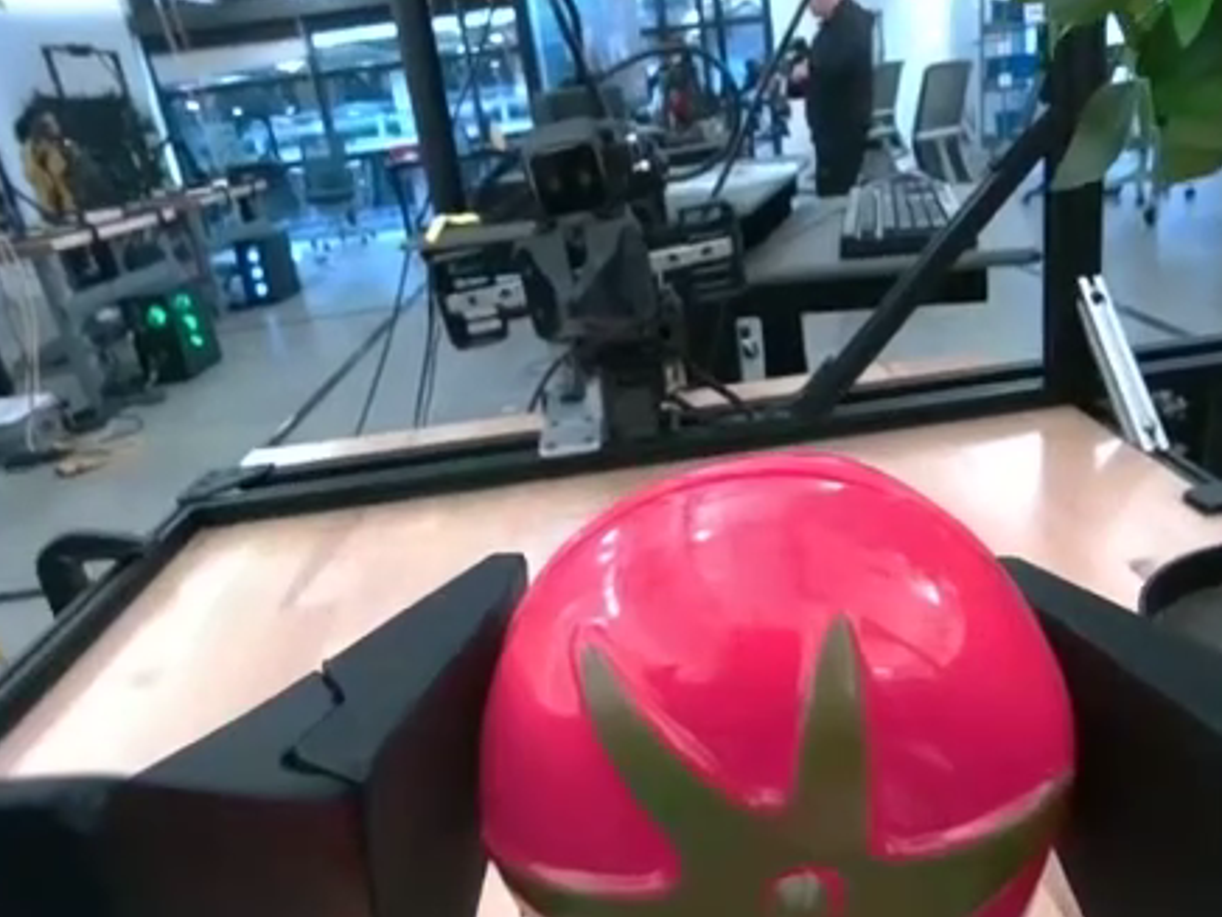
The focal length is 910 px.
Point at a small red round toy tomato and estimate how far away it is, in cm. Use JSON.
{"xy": [777, 730], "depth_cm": 6.5}
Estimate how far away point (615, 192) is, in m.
0.533
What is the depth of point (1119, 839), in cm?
8.0
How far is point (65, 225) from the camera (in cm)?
361.7
